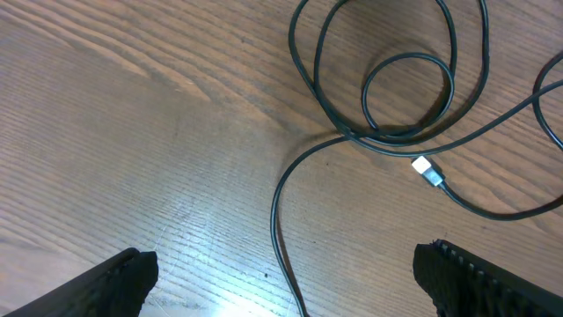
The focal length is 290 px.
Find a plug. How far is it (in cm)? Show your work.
Pixel: (425, 167)
Edge pixels: (417, 158), (441, 182)
Size in the image = √((441 - 417)² + (182 - 158)²) = 34 px
True size ≈ 3.2 cm
Depth = focal length · true size / size in the image = 290 · 3.2 / 34 = 27.3 cm
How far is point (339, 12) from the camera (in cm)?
26.8
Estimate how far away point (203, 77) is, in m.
0.26
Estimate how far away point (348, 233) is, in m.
0.27
